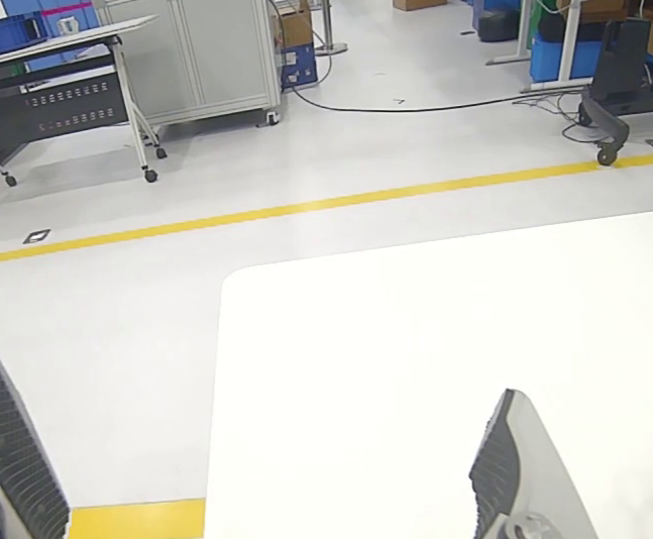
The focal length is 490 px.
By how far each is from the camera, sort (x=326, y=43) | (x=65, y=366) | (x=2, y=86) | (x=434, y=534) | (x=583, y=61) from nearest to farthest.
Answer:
(x=434, y=534), (x=65, y=366), (x=2, y=86), (x=583, y=61), (x=326, y=43)

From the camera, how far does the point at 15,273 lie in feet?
6.478

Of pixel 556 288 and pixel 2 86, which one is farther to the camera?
pixel 2 86

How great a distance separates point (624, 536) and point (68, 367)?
157.6 centimetres

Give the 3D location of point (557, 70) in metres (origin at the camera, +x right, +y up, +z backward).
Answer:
(1.334, 1.140, -3.202)

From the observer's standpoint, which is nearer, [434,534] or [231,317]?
[434,534]

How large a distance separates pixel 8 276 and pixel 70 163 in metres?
1.248

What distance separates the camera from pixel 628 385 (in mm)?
358

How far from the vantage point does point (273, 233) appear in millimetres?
2063

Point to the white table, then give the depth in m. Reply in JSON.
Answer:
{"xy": [442, 340], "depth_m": 0.410}

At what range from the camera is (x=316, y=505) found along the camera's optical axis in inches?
11.64

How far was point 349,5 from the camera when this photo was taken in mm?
5897

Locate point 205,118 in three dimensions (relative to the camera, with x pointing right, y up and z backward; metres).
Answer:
(-0.802, 0.988, -3.340)

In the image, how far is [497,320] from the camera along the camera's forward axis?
16.72 inches

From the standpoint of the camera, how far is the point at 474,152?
2544mm

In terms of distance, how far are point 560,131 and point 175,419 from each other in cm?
233.8

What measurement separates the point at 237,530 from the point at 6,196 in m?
3.069

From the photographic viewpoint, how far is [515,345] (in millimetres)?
398
